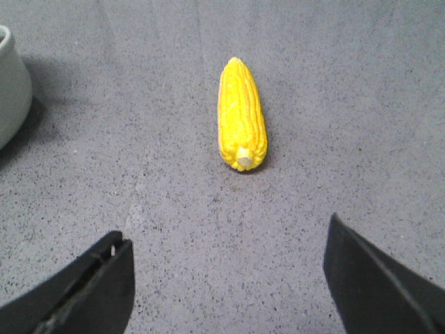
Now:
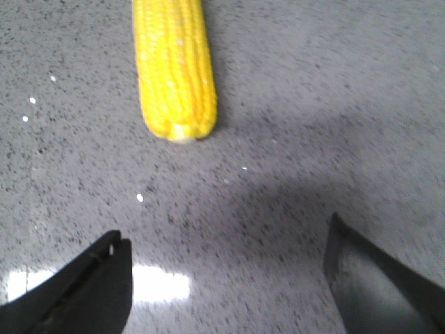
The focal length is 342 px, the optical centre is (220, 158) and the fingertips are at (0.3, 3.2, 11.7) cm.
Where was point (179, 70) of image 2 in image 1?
[245, 118]
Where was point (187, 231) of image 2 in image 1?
[241, 228]
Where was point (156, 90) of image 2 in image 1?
[230, 127]
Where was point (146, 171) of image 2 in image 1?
[214, 189]
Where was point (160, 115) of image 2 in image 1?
[231, 140]
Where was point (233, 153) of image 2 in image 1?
[277, 182]
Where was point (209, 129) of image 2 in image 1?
[262, 158]
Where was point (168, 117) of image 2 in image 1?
[237, 141]
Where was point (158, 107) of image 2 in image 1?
[230, 136]
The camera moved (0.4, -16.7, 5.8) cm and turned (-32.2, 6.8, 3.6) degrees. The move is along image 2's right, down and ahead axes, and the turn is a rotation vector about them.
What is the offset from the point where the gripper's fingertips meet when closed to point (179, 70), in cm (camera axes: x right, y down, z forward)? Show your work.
In image 1: (245, 118)
Lens distortion: small
With the camera's turn undone = (245, 118) rotated by (32.2, -6.8, -3.6) degrees = (194, -118)
Parallax in y = -118 − 70 = -188 px
Pixels from centre = -118 − 158 = -276 px
Depth = (focal length × move down − pixels from centre × move ahead) / parallax = (342 × (-16.7) − (-276) × 5.8) / (-188) = (-5711.4 − (-1600.8)) / (-188) = -4110.6 / (-188) = 21.9 cm
Right of the camera = (x − centre x) × depth / focal length = (179 − 220) × 21.9 / 342 = -2.6 cm
Down from the camera = (y − centre y) × depth / focal length = (70 − 158) × 21.9 / 342 = -5.6 cm
From the fingertips = (right, down, depth) − fingertips = (-2.6, -5.6, 21.9) − (0.3, 3.2, 11.7) = (-2.9, -8.8, 10.2) cm
Is that point where the fingertips would close? no
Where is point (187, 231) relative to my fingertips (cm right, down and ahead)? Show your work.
In image 1: (241, 228)
Lens distortion: small
With the camera's turn undone = (241, 228) rotated by (32.2, -6.8, -3.6) degrees = (197, 29)
Parallax in y = 29 − 231 = -202 px
Pixels from centre = 29 − 158 = -129 px
Depth = (focal length × move down − pixels from centre × move ahead) / parallax = (342 × (-16.7) − (-129) × 5.8) / (-202) = (-5711.4 − (-748.2)) / (-202) = -4963.2 / (-202) = 24.6 cm
Right of the camera = (x − centre x) × depth / focal length = (187 − 220) × 24.6 / 342 = -2.4 cm
Down from the camera = (y − centre y) × depth / focal length = (231 − 158) × 24.6 / 342 = 5.3 cm
From the fingertips = (right, down, depth) − fingertips = (-2.4, 5.3, 24.6) − (0.3, 3.2, 11.7) = (-2.7, 2.1, 12.9) cm
Is that point where the fingertips would close? no
